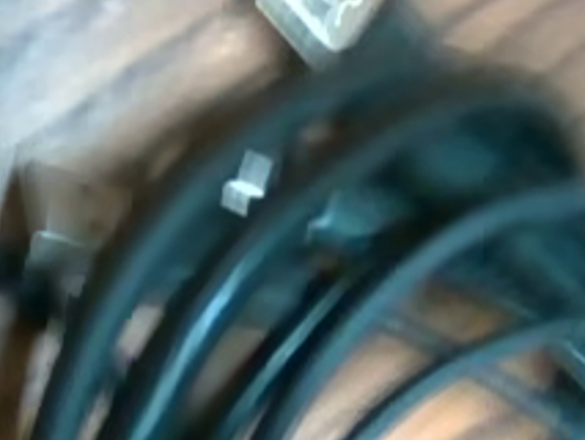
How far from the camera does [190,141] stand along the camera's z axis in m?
0.105

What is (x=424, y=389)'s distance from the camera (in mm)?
121

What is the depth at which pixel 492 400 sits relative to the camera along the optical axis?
134mm

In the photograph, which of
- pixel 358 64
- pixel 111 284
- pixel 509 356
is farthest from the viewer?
pixel 509 356

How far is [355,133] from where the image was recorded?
108mm

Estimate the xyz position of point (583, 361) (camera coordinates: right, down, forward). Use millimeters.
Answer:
(40, 20, 132)

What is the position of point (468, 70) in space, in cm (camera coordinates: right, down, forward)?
(2.2, -1.9, 12.7)

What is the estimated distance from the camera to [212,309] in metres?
0.094

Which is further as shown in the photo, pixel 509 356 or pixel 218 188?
pixel 509 356

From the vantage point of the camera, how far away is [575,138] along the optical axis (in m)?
0.139

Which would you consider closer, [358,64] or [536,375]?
[358,64]

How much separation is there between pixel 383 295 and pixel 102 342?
0.113 ft

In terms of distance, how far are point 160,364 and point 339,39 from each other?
4.6 cm

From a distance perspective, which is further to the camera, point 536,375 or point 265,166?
point 536,375

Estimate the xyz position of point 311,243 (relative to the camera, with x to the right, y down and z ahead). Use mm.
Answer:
(2, 3, 106)

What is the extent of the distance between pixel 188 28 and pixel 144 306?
3.2 centimetres

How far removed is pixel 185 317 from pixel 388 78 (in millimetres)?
42

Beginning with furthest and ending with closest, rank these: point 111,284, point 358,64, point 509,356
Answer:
point 509,356 → point 358,64 → point 111,284

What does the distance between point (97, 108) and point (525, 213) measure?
0.174 feet

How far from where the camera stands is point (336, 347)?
0.343ft

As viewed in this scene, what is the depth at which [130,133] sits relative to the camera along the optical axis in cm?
10.1

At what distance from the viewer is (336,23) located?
11.2 cm
